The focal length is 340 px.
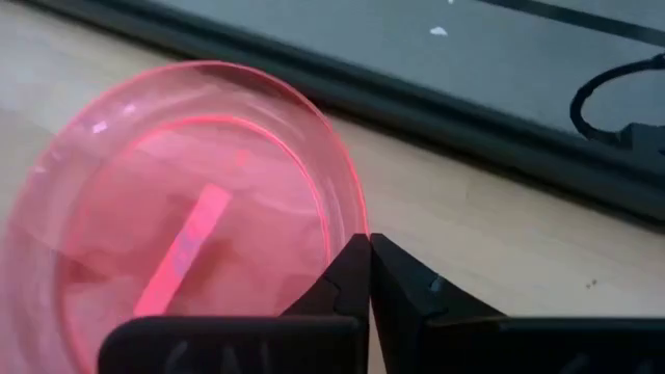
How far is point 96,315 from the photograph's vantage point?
0.145 metres

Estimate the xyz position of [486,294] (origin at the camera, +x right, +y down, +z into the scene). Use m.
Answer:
(0.061, 0.042, 0.133)

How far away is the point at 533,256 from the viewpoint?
0.448 feet

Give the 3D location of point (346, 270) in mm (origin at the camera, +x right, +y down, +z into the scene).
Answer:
(3, 19, 78)

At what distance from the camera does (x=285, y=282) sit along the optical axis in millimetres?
140

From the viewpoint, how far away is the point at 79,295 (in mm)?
148

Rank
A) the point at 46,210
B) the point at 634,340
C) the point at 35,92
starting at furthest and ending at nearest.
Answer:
1. the point at 35,92
2. the point at 46,210
3. the point at 634,340

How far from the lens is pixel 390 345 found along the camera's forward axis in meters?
0.079

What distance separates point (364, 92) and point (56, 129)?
0.167 meters

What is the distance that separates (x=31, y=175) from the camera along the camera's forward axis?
6.61 inches

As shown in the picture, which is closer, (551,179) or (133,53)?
(551,179)

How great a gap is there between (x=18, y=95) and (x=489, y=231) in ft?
0.857

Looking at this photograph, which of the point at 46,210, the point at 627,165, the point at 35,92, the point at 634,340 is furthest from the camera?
the point at 35,92

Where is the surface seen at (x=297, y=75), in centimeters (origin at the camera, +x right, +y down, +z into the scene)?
(-1.7, -5.4, 16.1)

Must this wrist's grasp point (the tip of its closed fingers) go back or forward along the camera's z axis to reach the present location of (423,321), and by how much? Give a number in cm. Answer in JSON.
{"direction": "back", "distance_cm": 5.1}

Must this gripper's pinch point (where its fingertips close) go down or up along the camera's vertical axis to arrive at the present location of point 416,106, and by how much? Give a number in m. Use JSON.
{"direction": "up", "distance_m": 0.055}

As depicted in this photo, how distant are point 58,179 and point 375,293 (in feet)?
0.555

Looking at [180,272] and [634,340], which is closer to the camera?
[634,340]

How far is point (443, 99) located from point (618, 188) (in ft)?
0.251

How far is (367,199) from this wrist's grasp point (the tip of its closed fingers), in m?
0.044

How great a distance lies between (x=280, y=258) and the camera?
14.3cm

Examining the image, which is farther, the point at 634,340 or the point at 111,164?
the point at 111,164

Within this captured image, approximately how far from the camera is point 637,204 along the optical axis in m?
0.130

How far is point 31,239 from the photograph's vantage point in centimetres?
15.7

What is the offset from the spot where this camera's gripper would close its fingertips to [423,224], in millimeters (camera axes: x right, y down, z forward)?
(28, -3, 36)

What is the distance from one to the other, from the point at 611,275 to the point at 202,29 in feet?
0.714
